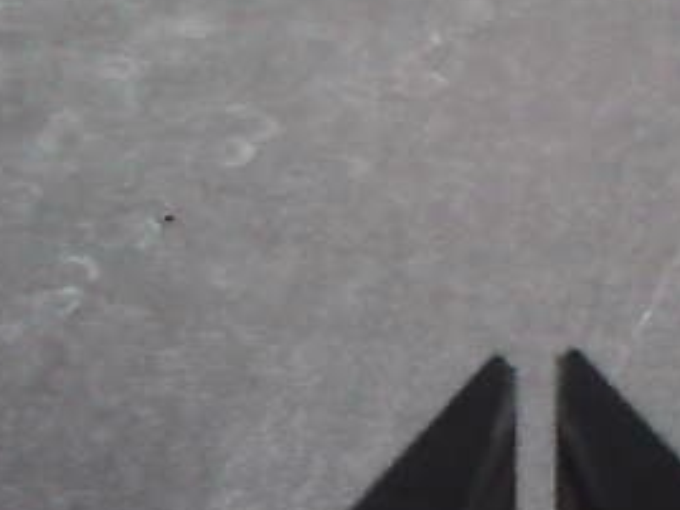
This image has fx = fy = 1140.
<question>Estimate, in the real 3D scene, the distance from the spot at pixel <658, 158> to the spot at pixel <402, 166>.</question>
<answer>It comes to 8.1 centimeters.</answer>
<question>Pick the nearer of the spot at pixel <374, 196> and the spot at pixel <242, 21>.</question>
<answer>The nearer one is the spot at pixel <374, 196>.</answer>
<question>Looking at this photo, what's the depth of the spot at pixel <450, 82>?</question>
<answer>That's 38.4 centimeters.</answer>
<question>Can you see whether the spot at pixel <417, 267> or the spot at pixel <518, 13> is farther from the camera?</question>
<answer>The spot at pixel <518, 13> is deeper.</answer>
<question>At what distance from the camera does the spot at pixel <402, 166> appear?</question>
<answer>Somewhere near 34.8 centimeters.</answer>
